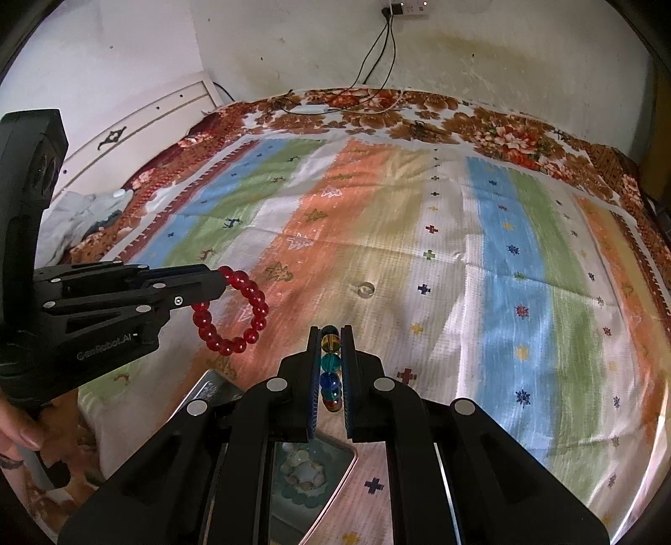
Need the closer of point 428,303 and point 407,251 to the camera. -> point 428,303
Depth of point 266,182 from the viewer? I need it in centimetres. Round it. -> around 52 centimeters
In terms of distance from the camera, does point 158,227 exceed point 331,248? (Y/N) -> Y
Estimate depth: point 464,106. I need it in centimetres. Round it. -> around 69 centimeters
Where along the depth axis is point 118,219, counting from the camera? I need it in centimetres. Round it. -> around 51 centimeters
How far is it from point 331,248 over to point 464,106? I need it in centimetres. Round it. -> around 79 centimeters
